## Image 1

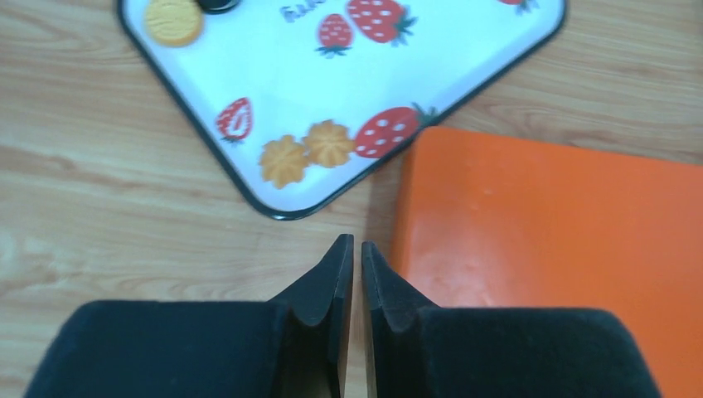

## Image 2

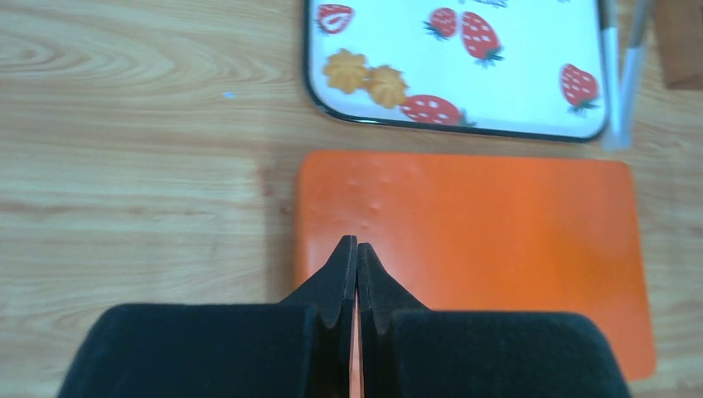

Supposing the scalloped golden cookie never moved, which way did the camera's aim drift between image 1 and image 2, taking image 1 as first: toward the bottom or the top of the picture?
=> the bottom
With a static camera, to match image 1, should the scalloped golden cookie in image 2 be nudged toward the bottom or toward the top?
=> toward the bottom
